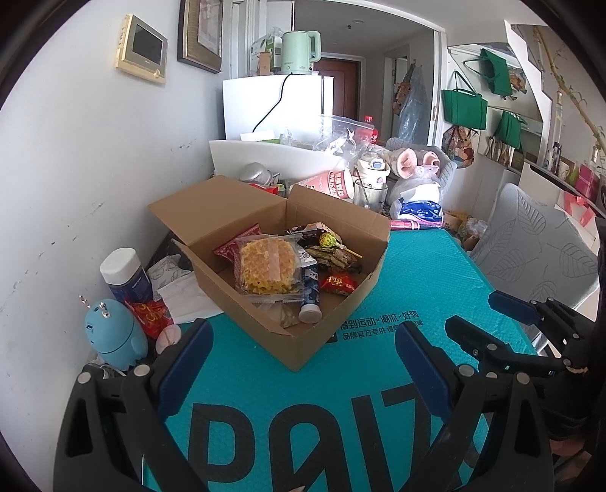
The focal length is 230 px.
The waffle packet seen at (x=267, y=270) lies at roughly 12.8 inches from the camera.
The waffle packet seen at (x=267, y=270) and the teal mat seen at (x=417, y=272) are 11.9 inches apart.
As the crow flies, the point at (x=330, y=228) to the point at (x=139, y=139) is 19.7 inches.
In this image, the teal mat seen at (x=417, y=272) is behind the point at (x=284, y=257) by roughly 3.7 inches.
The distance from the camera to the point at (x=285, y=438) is 8.0 inches.
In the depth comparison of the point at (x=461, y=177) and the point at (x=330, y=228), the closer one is the point at (x=330, y=228).
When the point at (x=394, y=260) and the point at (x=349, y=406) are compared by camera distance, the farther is the point at (x=394, y=260).
